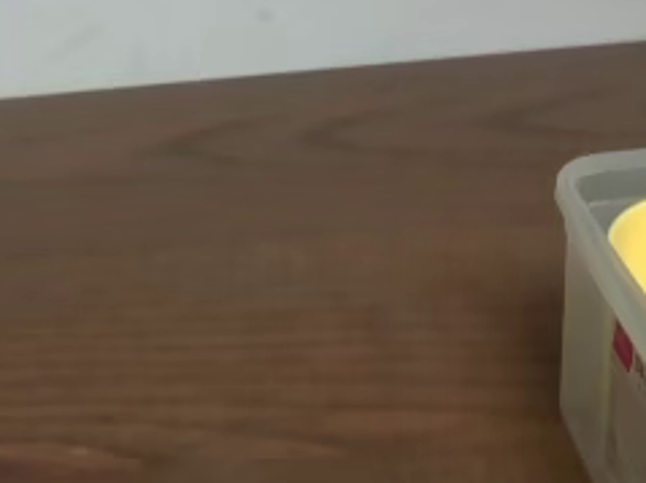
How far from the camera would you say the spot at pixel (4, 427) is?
13.3 inches
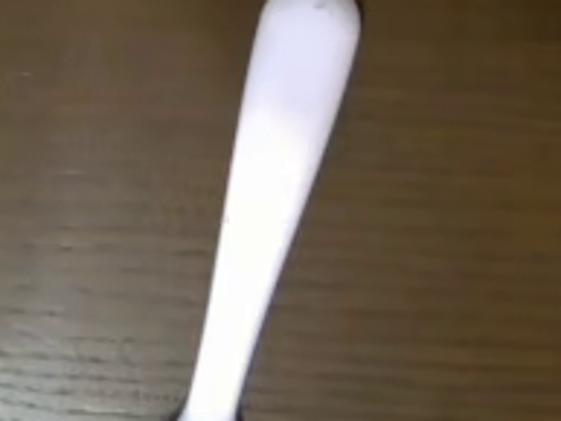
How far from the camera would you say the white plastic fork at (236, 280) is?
8.6 inches
